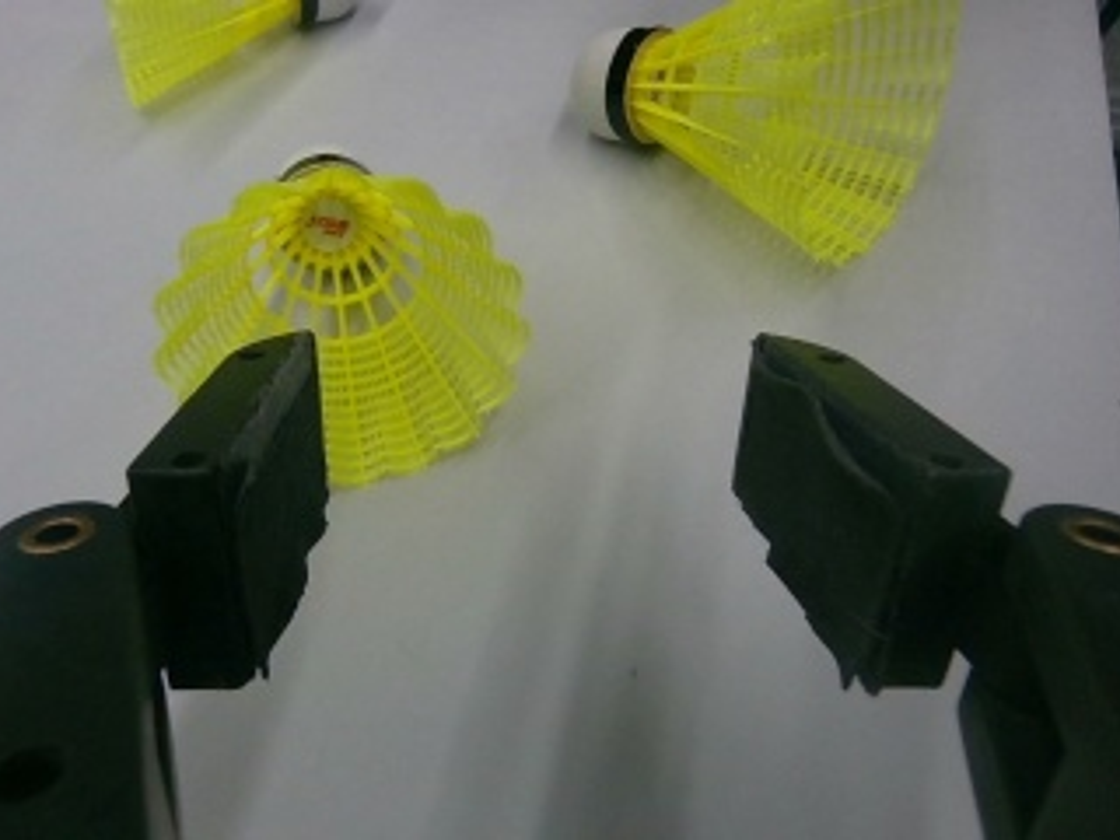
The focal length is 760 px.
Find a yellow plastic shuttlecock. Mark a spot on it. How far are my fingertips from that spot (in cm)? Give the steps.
Where the fingertips would meet: pixel (551, 433), depth ≈ 11.2 cm
Yellow plastic shuttlecock: pixel (789, 92), depth ≈ 14.7 cm
Ahead = object depth - fingertip depth = 14.7 - 11.2 = 3.5 cm
Right of the fingertips ≈ 4.9 cm
Down from the fingertips ≈ -6.6 cm
Straight-line distance = √(ahead² + right² + down²) = √(3.5² + 4.9² + (-6.6)²) = 8.9 cm
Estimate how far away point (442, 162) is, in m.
0.208
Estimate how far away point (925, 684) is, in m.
0.080
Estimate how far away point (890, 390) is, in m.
0.089
